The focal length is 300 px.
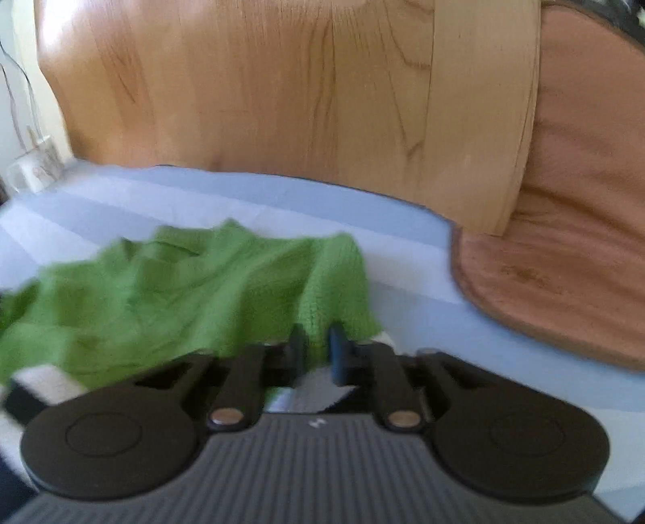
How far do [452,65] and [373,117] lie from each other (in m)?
0.070

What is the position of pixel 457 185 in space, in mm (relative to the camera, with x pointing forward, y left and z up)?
(192, -97, 55)

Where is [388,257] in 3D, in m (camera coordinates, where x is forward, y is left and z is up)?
(0.210, -0.049, 0.004)

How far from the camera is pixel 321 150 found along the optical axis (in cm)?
22.9

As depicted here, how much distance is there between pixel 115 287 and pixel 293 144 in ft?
0.565

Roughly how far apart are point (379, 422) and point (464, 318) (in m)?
0.135

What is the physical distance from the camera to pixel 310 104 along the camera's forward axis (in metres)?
0.206

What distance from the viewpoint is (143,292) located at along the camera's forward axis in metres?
0.155

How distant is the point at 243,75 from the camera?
0.206m

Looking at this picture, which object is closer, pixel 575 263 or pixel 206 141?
pixel 575 263

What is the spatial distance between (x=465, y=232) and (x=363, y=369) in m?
0.158

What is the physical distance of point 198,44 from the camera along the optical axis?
0.194 m

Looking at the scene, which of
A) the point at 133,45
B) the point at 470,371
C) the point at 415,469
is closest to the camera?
the point at 415,469

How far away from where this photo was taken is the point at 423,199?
0.708 feet

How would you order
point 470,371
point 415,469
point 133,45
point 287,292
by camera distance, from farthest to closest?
point 133,45 > point 287,292 > point 470,371 > point 415,469

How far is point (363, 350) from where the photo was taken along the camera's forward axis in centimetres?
9.5

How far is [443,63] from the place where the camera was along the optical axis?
0.152m

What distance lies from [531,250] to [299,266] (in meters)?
0.167

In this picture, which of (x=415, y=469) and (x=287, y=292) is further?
(x=287, y=292)

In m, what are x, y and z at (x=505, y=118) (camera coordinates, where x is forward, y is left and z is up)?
(0.149, -0.119, 0.092)

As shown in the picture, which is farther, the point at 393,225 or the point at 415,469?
the point at 393,225

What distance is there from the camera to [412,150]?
0.200 meters

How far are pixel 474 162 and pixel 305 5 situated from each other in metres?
0.163
